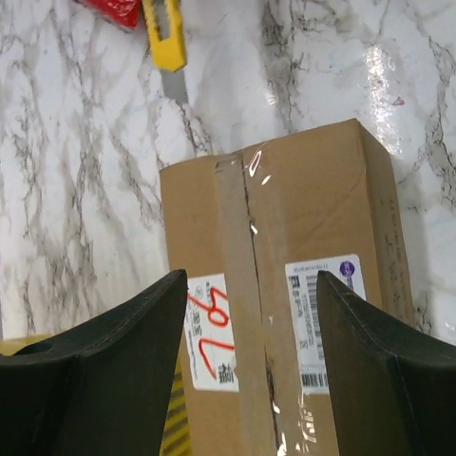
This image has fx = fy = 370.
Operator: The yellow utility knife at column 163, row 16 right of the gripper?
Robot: No
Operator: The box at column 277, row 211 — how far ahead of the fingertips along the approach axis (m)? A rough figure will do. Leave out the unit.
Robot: 0.07
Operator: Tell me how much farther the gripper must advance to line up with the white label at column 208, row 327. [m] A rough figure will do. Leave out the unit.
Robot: 0.03
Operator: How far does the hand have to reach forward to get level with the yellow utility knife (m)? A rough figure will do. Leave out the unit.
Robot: 0.15
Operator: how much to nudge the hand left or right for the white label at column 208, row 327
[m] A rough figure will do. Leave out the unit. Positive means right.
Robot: -0.03
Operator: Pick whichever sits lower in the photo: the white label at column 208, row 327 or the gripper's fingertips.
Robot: The white label at column 208, row 327
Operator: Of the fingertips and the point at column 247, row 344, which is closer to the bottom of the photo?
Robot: The point at column 247, row 344
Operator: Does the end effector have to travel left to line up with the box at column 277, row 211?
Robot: No
